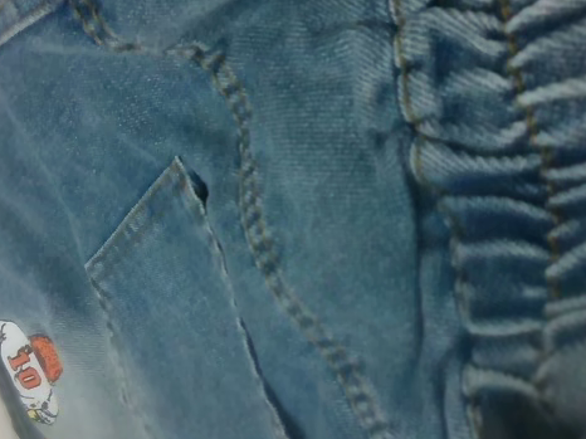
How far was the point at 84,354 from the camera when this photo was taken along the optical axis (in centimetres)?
32.2

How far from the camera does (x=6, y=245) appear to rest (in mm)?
326

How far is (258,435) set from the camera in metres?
0.233

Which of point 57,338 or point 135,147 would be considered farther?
point 57,338

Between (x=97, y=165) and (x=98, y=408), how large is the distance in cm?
13.7

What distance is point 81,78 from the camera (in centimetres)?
22.0

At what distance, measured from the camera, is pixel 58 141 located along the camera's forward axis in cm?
24.8

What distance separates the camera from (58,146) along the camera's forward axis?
0.817ft

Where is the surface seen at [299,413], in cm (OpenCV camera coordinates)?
(0.2, 5.3, 20.8)

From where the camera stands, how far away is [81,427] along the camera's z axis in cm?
35.3

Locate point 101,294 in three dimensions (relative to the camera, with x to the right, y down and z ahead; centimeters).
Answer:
(-7.5, 2.9, 29.4)

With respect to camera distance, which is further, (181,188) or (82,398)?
(82,398)

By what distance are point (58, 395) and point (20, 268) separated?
0.070 metres

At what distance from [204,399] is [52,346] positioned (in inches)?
4.45

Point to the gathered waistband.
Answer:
(542, 186)

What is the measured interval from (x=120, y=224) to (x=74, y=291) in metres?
0.062

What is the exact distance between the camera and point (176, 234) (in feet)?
0.774
